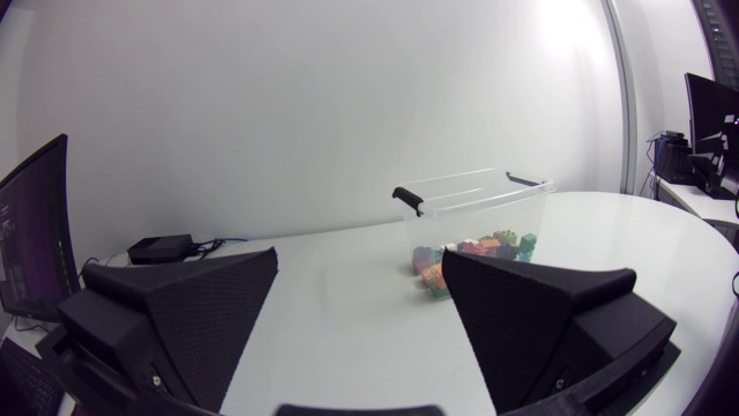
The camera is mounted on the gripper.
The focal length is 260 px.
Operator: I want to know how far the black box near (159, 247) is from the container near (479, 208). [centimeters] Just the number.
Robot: 84.7
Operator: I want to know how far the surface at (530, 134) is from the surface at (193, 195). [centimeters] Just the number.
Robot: 120.1
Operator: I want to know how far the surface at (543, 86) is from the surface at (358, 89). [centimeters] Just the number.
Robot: 70.6
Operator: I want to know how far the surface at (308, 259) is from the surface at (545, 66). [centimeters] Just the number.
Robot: 106.8
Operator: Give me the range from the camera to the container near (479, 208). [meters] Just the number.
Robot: 0.349
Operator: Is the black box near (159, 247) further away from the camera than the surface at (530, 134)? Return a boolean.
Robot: False
